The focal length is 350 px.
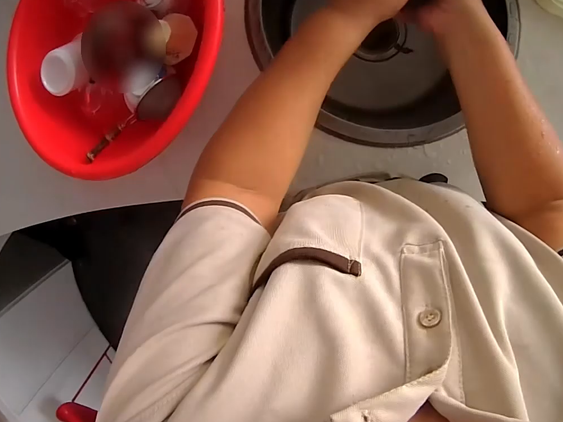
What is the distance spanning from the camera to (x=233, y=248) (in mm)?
232

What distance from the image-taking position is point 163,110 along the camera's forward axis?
1.216 feet

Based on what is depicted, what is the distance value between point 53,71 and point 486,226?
0.489 metres

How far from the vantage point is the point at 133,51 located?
0.332 m

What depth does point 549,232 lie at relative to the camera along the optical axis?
0.219 meters

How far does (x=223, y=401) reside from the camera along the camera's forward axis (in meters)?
0.147

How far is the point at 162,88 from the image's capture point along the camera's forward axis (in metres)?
0.364

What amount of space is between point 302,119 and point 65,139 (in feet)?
0.942

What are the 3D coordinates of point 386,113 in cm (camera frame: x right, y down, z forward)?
(16.2, -15.4, 51.1)

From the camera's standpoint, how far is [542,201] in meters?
0.248

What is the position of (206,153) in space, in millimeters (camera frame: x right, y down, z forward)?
(-67, -50, 299)

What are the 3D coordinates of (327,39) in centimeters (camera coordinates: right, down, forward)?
(3.7, -14.6, 26.9)

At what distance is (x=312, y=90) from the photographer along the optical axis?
289mm

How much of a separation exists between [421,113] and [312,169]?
218 mm

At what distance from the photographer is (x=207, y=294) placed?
0.201 meters
